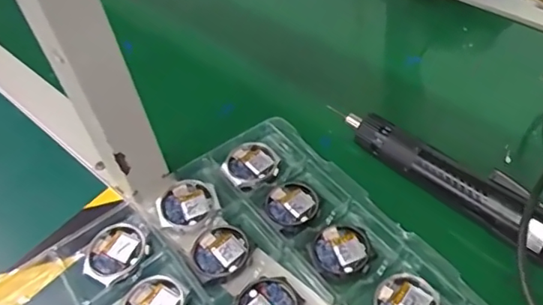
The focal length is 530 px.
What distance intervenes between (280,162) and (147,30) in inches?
11.72

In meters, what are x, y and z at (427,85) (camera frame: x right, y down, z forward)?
(0.221, -0.096, 0.732)

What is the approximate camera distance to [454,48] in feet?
2.277

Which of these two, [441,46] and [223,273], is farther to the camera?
[441,46]

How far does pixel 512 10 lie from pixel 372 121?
0.922ft

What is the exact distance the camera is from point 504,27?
0.663 m

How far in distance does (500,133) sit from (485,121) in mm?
27

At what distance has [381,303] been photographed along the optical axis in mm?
389

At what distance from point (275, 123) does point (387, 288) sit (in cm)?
18.7

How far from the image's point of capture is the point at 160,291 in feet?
1.353

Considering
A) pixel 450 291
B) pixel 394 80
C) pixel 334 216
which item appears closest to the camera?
pixel 450 291

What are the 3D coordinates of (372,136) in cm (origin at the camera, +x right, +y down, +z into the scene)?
(9.0, -1.4, 46.7)

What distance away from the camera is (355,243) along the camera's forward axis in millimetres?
426

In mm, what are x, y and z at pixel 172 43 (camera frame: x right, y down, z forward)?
(-131, -148, 707)

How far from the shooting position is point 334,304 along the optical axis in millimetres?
384

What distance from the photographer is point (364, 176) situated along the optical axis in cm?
79.8

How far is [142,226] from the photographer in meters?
0.454

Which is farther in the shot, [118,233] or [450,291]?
[118,233]

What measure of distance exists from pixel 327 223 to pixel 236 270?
8.1 cm

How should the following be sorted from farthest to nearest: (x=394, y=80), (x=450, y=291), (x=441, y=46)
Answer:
(x=394, y=80) > (x=441, y=46) > (x=450, y=291)

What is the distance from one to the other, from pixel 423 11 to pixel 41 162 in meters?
1.433

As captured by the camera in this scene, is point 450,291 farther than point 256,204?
No

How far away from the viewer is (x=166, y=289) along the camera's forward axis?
413mm
